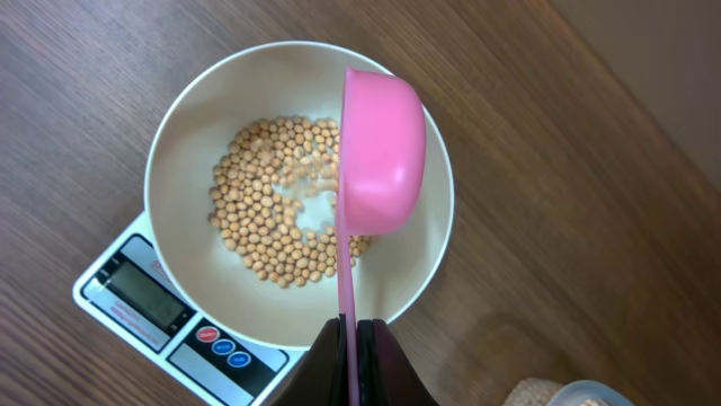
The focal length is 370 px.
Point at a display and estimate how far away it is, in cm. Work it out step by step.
Position in the image: (139, 288)
Edge pixels: (116, 272), (174, 318)
Apparent size = sqrt((174 - 116)^2 + (318 - 272)^2) = 74 px
True size: about 5.0 cm
Distance from the camera = focal length * true size / apparent size = 370 * 5.0 / 74 = 25.0 cm
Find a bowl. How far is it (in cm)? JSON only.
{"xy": [278, 79], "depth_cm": 22.3}
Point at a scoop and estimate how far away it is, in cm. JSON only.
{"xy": [381, 152], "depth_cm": 11.8}
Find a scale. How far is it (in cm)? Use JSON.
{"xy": [231, 370], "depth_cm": 26.0}
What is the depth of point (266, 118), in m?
0.25
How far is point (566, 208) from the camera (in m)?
0.36
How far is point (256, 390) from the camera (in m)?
0.26
